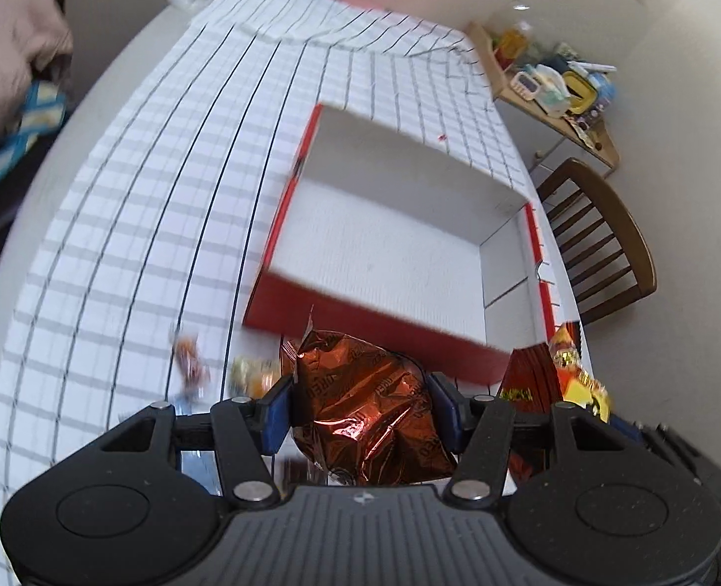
Estimate the distance that separates the point at (392,81) and the point at (141,433). [meters] Answer in JSON.

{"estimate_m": 0.736}

Say which is nearer to the lens: the point at (296,242) or the point at (392,81). Answer in JSON.

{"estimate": "point at (296,242)"}

what is distance of the point at (226,207) to the camera
[meters] Answer in JSON.

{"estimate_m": 0.374}

Verify: the point at (365,244) has smaller depth from the camera than the point at (381,7). Answer in JSON.

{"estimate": true}

